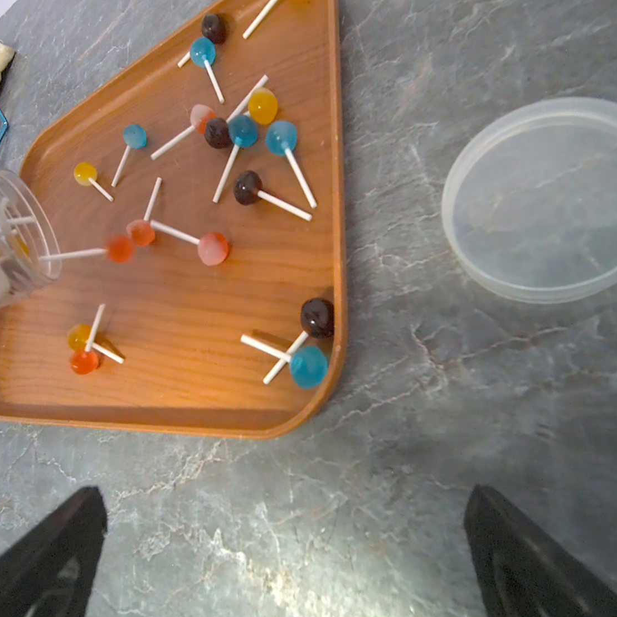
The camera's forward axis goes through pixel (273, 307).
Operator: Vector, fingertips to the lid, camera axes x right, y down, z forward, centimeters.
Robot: (8.4, -8.2, 2.0)
